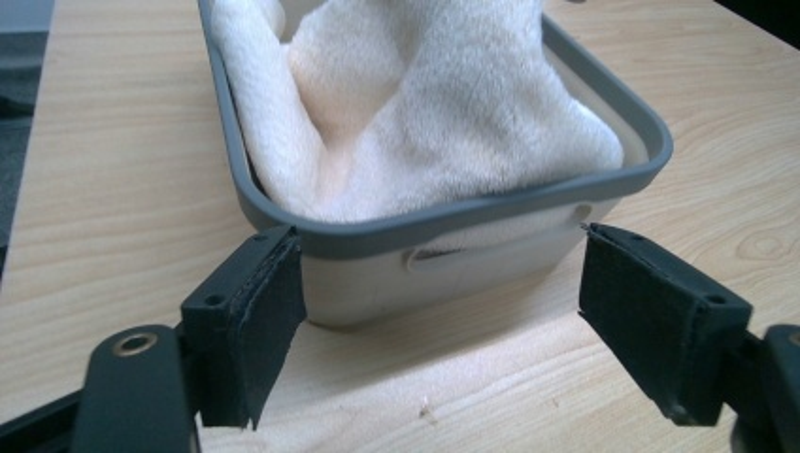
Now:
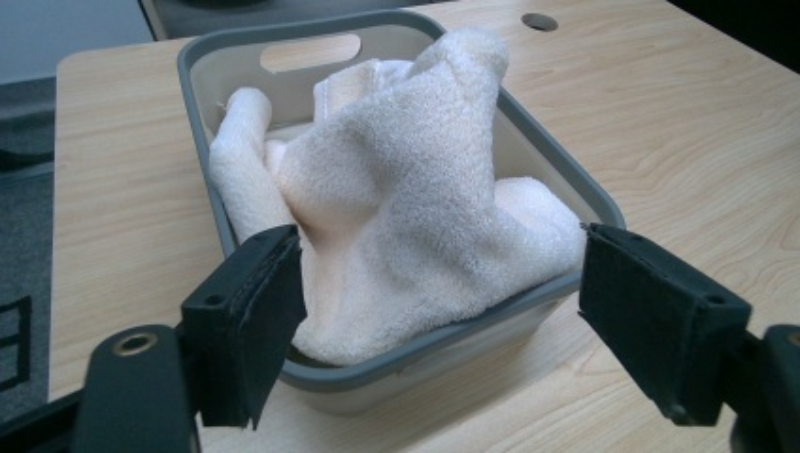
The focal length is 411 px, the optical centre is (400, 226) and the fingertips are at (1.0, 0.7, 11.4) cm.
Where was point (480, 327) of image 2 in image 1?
[507, 211]
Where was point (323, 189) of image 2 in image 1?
[338, 63]
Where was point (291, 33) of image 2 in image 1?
out of view
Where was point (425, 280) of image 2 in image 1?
[450, 147]
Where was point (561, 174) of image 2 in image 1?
[599, 95]
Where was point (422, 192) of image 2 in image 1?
[458, 30]
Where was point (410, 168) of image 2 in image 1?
[445, 6]
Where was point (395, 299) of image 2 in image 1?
[410, 177]
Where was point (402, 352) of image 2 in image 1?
[417, 217]
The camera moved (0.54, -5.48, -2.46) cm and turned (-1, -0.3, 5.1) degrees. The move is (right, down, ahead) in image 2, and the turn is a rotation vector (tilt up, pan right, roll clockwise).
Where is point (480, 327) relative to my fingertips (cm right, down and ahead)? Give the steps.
Match in image 1: (507, 211)
Lens distortion: small
Without the rotation = (507, 211) rotated by (1, 0.3, -5.1) degrees = (507, 194)
Disparity in y = 194 − 327 = -133 px
Pixels from centre = 194 − 226 = -32 px
Depth = (focal length × move down − pixels from centre × move ahead) ÷ disparity = (411 × (-5.48) − (-32) × (-2.46)) ÷ (-133) = (-2252.28 − 78.72) ÷ (-133) = -2331 ÷ (-133) = 17.5 cm
Right of the camera = (x − centre x) × depth ÷ focal length = (480 − 400) × 17.5 ÷ 411 = 3.4 cm
Down from the camera = (y − centre y) × depth ÷ focal length = (327 − 226) × 17.5 ÷ 411 = 4.3 cm
From the fingertips = (right, down, depth) − fingertips = (3.4, 4.3, 17.5) − (1.0, 0.7, 11.4) = (2.4, 3.6, 6.1) cm
Would the fingertips close on that exact spot? no
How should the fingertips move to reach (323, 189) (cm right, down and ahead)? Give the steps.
Match in image 1: (338, 63)
Lens distortion: small
Without the rotation = (338, 63) rotated by (1, 0.3, -5.1) degrees = (325, 61)
Disparity in y = 61 − 189 = -128 px
Pixels from centre = 61 − 226 = -165 px
Depth = (focal length × move down − pixels from centre × move ahead) ÷ disparity = (411 × (-5.48) − (-165) × (-2.46)) ÷ (-128) = (-2252.28 − 405.9) ÷ (-128) = -2658.18 ÷ (-128) = 20.8 cm
Right of the camera = (x − centre x) × depth ÷ focal length = (323 − 400) × 20.8 ÷ 411 = -3.9 cm
Down from the camera = (y − centre y) × depth ÷ focal length = (189 − 226) × 20.8 ÷ 411 = -1.9 cm
From the fingertips = (right, down, depth) − fingertips = (-3.9, -1.9, 20.8) − (1.0, 0.7, 11.4) = (-4.9, -2.6, 9.4) cm
Would the fingertips close on that exact spot? no
